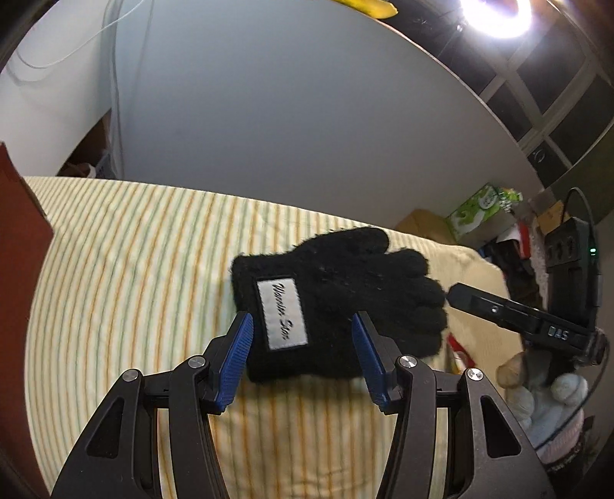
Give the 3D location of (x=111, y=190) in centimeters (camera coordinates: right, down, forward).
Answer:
(-16.0, -5.4, 14.4)

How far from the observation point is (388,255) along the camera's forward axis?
0.604ft

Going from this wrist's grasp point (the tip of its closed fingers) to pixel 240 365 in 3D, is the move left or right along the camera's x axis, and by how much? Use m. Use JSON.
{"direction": "left", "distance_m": 0.026}

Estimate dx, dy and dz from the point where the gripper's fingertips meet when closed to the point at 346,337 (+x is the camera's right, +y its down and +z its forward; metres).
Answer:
(0.027, 0.016, 0.007)

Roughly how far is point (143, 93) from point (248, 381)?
1.855ft

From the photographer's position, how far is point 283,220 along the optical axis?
0.625ft

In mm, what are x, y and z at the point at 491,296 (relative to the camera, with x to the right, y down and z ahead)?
(131, 29, 124)

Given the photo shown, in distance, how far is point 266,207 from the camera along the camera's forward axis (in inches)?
7.52

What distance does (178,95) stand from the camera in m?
0.36

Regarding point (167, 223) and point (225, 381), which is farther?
point (167, 223)

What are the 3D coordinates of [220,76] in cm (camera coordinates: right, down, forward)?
(-16.3, -35.0, 34.7)

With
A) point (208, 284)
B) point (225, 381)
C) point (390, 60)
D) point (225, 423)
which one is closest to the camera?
point (225, 381)

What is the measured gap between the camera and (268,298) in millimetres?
129

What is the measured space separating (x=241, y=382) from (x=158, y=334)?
5.8cm

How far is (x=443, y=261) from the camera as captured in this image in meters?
0.25

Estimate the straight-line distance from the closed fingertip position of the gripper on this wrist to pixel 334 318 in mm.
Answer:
22

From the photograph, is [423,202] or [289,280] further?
[423,202]

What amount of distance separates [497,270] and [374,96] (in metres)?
0.43

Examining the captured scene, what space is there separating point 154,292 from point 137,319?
22mm

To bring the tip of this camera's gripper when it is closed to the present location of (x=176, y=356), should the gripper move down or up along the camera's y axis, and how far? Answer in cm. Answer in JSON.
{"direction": "down", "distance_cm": 2.5}

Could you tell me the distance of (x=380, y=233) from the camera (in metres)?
0.20

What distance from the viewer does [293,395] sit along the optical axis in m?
0.13

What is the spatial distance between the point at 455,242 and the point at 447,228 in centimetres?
6.0

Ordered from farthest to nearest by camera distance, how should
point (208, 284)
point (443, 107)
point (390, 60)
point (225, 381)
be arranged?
point (443, 107)
point (390, 60)
point (208, 284)
point (225, 381)

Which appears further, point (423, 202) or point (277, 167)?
point (423, 202)

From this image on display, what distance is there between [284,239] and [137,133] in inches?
21.13

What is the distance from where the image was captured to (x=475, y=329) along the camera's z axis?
0.23 metres
